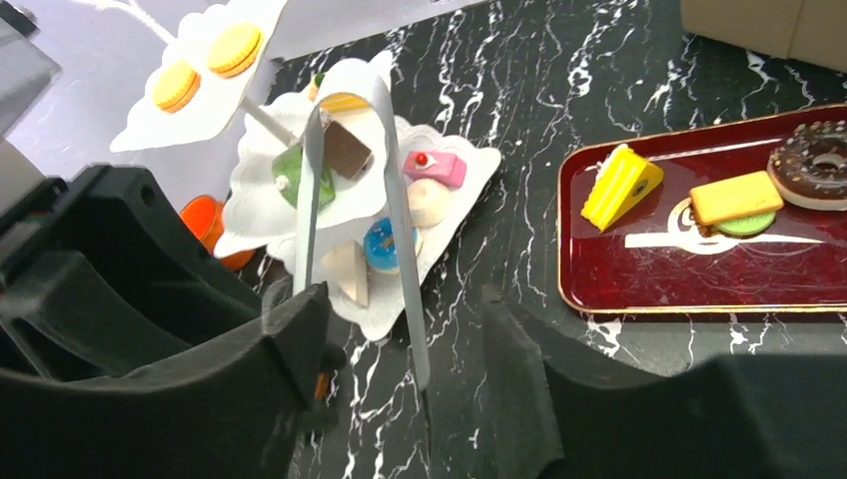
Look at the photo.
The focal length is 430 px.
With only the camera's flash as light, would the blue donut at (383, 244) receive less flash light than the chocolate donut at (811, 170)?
yes
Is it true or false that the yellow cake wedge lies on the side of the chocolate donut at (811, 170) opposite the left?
false
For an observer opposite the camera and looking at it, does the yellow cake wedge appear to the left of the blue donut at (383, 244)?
yes
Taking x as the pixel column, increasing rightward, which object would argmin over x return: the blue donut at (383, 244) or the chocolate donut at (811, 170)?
the blue donut
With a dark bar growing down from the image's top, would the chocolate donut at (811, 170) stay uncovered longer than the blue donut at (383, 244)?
no
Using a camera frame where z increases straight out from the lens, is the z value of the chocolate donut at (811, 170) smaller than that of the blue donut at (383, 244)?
yes
